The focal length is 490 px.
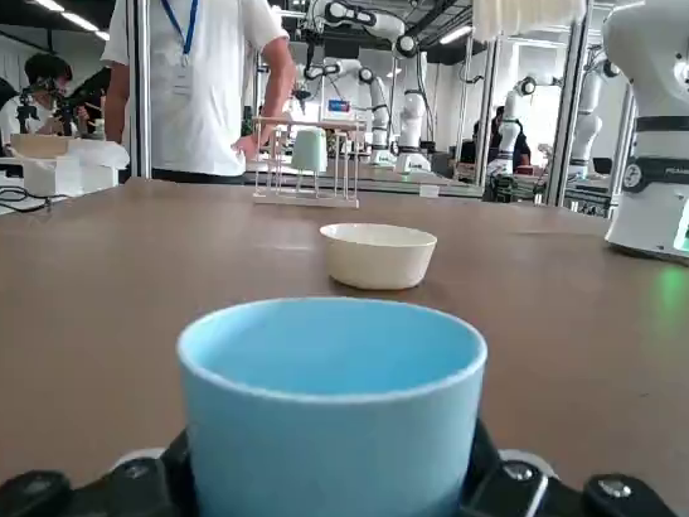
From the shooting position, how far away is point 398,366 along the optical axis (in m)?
0.148

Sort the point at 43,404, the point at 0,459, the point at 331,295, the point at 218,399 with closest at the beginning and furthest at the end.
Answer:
the point at 218,399
the point at 0,459
the point at 43,404
the point at 331,295

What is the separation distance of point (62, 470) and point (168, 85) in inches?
58.61

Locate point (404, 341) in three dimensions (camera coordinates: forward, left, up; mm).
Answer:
(147, -18, -25)

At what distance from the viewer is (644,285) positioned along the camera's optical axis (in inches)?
21.46

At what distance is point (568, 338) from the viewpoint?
14.41 inches

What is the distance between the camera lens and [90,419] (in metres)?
0.232

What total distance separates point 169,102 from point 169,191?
19.54 inches

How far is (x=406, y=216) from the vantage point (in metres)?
0.971

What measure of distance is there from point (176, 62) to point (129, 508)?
159.1cm

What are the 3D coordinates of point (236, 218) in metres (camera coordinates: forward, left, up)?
(0.822, 0.179, 0.066)

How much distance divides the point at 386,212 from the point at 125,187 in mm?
626

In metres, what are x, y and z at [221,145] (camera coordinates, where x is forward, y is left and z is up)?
(1.566, 0.390, 0.358)

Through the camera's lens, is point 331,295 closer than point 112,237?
Yes

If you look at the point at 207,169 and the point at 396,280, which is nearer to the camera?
the point at 396,280

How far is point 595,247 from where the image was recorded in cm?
76.7

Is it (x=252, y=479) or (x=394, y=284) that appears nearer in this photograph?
(x=252, y=479)

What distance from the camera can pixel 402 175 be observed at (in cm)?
231.5

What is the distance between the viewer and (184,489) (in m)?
0.112

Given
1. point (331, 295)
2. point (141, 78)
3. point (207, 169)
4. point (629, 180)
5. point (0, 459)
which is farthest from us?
point (207, 169)

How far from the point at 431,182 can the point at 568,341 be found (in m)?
1.848

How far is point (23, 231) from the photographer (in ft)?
2.042

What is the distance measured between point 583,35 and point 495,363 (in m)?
1.479
